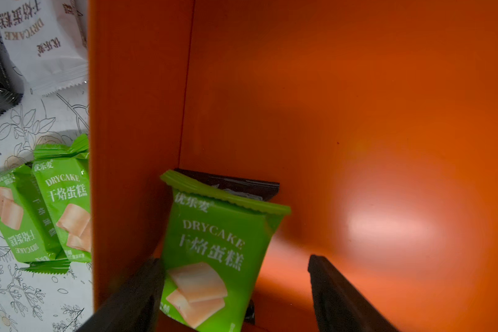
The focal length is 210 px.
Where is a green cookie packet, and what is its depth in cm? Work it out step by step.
Pixel: (11, 193)
Edges: (3, 171), (38, 261)
Span in pixels = √((38 - 3)² + (261 - 171)²) = 97 px
True span ≈ 6.5 cm
Depth = focal length · true span / span in pixels = 210 · 6.5 / 97 = 14.1 cm
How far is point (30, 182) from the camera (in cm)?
14.5
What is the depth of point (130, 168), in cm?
7.6
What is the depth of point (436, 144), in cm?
8.6
